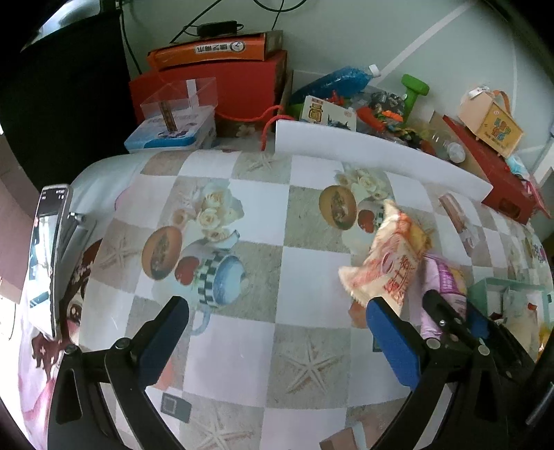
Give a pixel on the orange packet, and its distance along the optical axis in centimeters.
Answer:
(391, 263), 14.4 centimeters

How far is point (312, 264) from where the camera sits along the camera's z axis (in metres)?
0.175

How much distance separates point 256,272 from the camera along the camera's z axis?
170mm

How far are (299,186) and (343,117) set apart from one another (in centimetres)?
21.3

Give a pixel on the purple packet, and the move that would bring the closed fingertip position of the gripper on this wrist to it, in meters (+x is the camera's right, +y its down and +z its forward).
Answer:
(447, 280), offset (0.150, 0.003, 0.008)

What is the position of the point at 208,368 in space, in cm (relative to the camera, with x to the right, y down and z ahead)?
(-4.9, 9.5, 12.9)

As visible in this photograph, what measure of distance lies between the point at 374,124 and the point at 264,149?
23.4 centimetres

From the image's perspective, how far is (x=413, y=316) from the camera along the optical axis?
15.5cm

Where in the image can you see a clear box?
(180,107)

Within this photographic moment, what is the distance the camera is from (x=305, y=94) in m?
0.397

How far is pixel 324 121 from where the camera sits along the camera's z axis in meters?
0.308

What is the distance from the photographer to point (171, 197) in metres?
0.197

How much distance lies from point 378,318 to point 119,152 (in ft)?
1.609

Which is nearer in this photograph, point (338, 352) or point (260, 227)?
point (338, 352)

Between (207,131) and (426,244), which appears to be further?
(207,131)

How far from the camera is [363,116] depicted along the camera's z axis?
0.345 m

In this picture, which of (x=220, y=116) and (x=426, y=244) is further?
(x=220, y=116)

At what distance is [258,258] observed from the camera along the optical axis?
176mm

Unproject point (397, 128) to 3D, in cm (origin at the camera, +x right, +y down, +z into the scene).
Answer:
(24.4, -21.9, 33.6)

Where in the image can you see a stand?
(73,236)

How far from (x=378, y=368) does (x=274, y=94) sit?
392 mm
